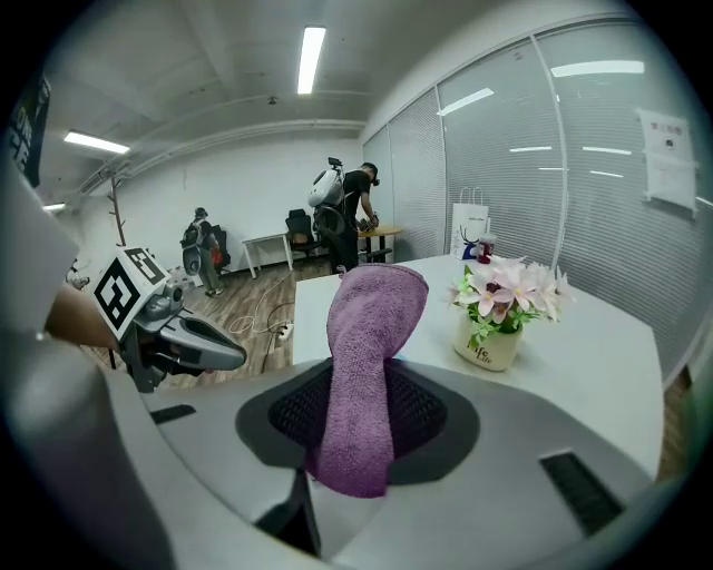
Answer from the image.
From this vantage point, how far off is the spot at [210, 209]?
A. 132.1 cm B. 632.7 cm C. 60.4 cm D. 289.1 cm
D
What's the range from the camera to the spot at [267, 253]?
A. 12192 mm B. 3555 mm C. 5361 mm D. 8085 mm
B
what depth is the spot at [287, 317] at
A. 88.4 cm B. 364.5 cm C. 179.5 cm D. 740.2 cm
C
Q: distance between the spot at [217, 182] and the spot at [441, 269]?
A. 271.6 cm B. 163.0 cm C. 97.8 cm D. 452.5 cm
D
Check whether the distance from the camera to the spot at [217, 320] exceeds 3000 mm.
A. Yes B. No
B
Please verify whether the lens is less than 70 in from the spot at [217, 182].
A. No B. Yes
A
